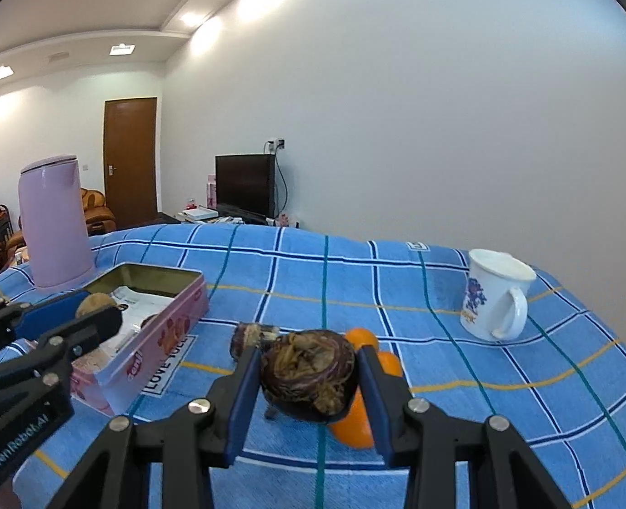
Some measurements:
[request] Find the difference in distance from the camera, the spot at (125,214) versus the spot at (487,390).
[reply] 137.0 in.
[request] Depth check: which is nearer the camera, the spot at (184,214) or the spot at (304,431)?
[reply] The spot at (304,431).
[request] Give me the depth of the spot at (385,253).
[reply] 16.7 in.
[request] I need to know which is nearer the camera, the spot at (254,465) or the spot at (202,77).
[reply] The spot at (254,465).
